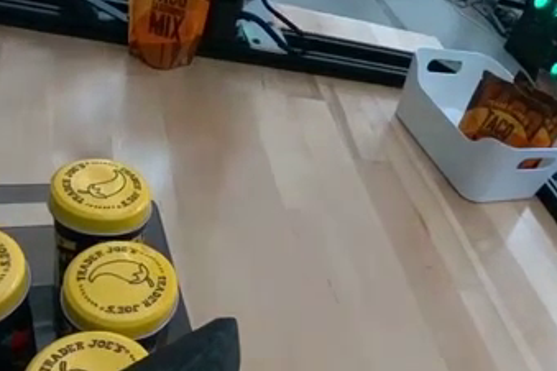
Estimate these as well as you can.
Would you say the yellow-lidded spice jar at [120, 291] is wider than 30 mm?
yes
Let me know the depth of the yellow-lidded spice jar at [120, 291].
The depth is 24 cm.
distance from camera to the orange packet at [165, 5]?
Its depth is about 53 cm.
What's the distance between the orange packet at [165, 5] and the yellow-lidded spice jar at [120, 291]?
Looks like 41 cm.
